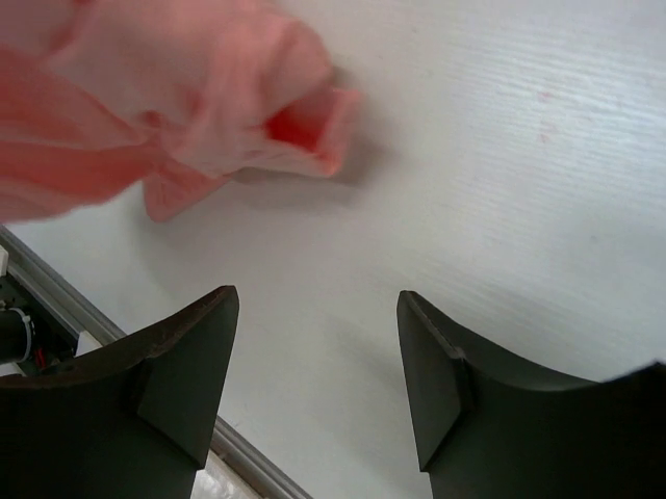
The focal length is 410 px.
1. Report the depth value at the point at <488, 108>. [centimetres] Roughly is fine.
Maybe 22cm.
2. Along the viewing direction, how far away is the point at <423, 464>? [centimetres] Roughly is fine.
Close to 11cm.
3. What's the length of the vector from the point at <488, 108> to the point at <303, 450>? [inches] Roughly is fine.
Just about 10in.
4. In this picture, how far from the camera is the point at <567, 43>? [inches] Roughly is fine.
8in or so.
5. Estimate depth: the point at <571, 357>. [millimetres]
It's 204mm away.
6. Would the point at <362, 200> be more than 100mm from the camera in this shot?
Yes
